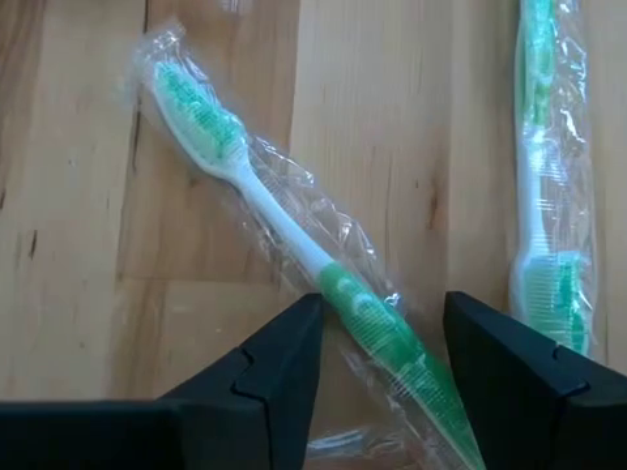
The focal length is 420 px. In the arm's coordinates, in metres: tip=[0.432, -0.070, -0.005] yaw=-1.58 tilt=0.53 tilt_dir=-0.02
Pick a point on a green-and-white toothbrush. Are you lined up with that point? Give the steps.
Green-and-white toothbrush: pixel (302, 248)
Where the gripper would land: (390, 306)
Gap right in the image ≈ -0.023 m
Gap up in the image ≈ 0.015 m
Image right, in the arm's axes = (cos(yaw), sin(yaw)) = (cos(-1.58), sin(-1.58)) = (-0.009, -1.000)
Image up, in the arm's axes = (-sin(yaw), cos(yaw)) = (1.000, -0.009)
Move = gap right × image right + gap up × image up = -0.023 × (-0.009, -1.000) + 0.015 × (1.000, -0.009) = (0.015, 0.023) m
New position = tip + move = (0.432, -0.070) + (0.015, 0.023) = (0.447, -0.047) m
Length of the move = √(0.015² + 0.023²) = 0.027 m
Lined up (within 0.02 m)? 0.027 ≥ 0.02, so no
